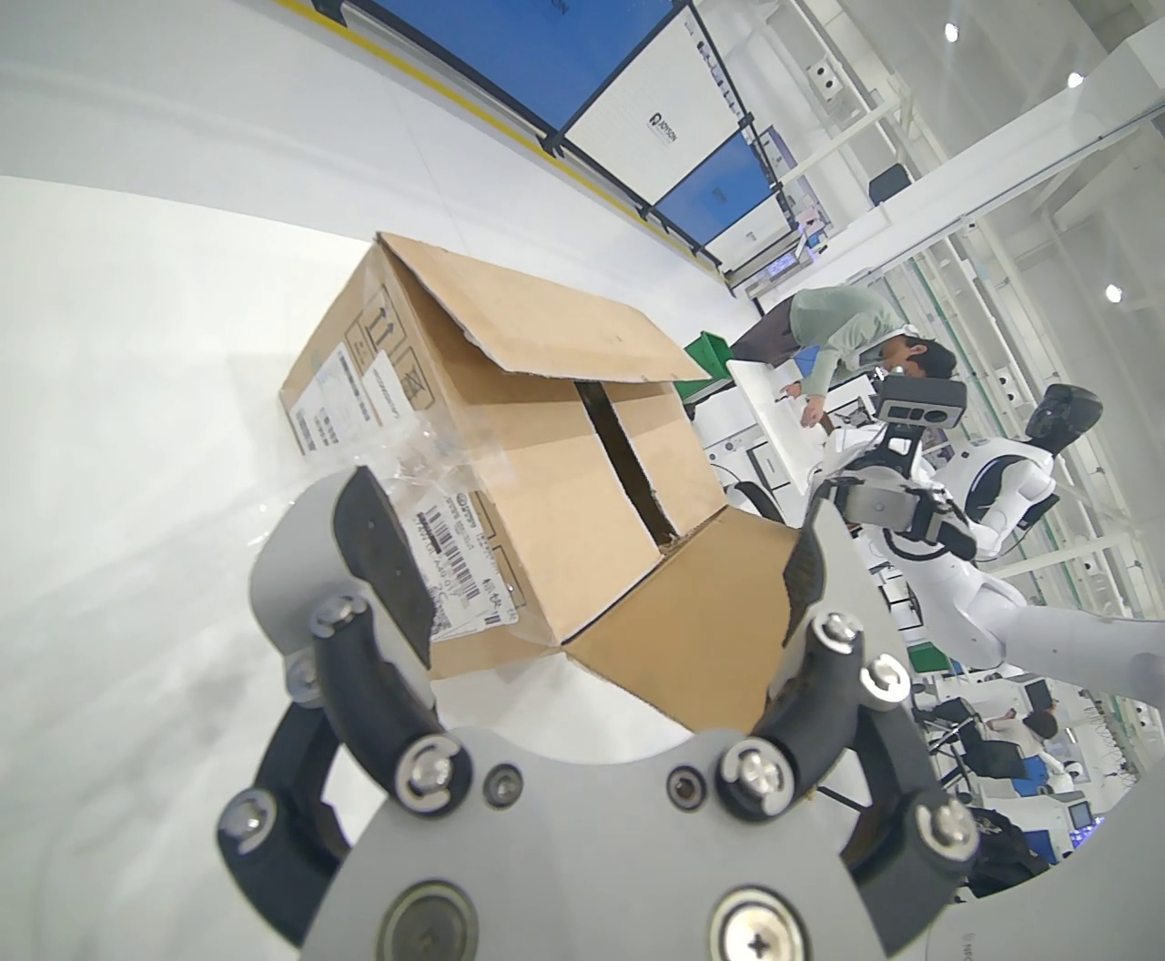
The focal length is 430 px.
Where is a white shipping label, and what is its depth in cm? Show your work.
Pixel: (447, 539)
Endpoints: (440, 495), (476, 632)
Span in pixels = sqrt((476 - 440)**2 + (632 - 495)**2) = 142 px
Physical span ~ 7.6 cm
Depth = focal length * physical span / span in pixels = 430 * 7.6 / 142 = 23.0 cm
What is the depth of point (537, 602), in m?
0.204
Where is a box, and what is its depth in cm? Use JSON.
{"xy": [592, 531], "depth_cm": 25.5}
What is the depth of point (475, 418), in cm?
22.3
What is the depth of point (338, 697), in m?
0.065
